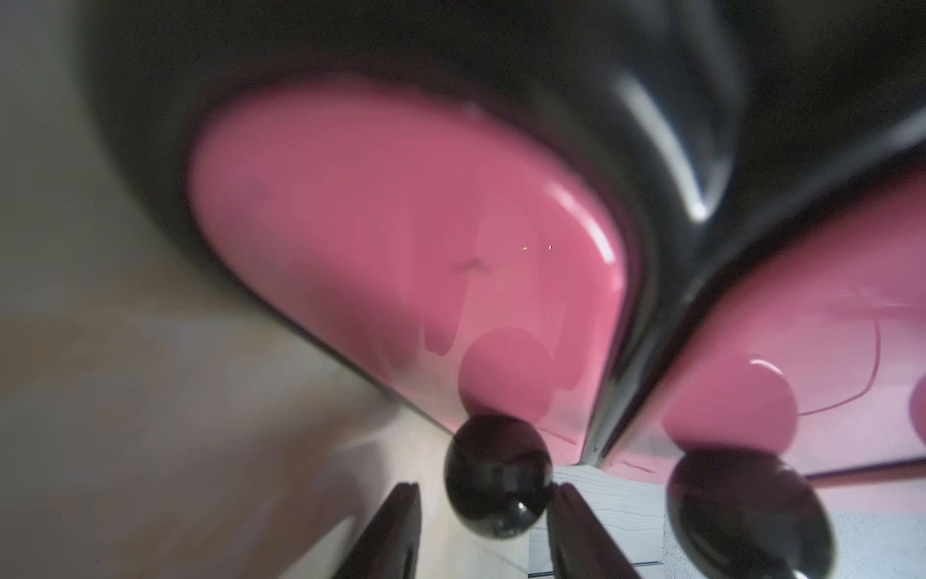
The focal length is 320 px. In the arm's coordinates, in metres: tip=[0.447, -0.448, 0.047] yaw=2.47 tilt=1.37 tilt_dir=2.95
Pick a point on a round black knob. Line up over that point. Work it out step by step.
Round black knob: at (498, 482)
Going straight down, the gripper lands at: (472, 485)
Offset right in the image ≈ -0.014 m (measured parallel to the ground, though from here the point appears right of the landing spot)
Offset up in the image ≈ 0.009 m
Image right, in the arm's axes = (cos(yaw), sin(yaw)) = (cos(2.47), sin(2.47)) = (-0.783, 0.622)
Image up, in the arm's axes = (-sin(yaw), cos(yaw)) = (-0.622, -0.783)
Move = offset right × image right + offset up × image up = -0.014 × (-0.783, 0.622) + 0.009 × (-0.622, -0.783) = (0.005, -0.016) m
Goal = tip + move = (0.447, -0.448) + (0.005, -0.016) = (0.452, -0.464) m
Distance to move = √(0.005² + (-0.016)²) = 0.017 m
Lined up already (within 0.02 m)? 0.017 < 0.02, so yes
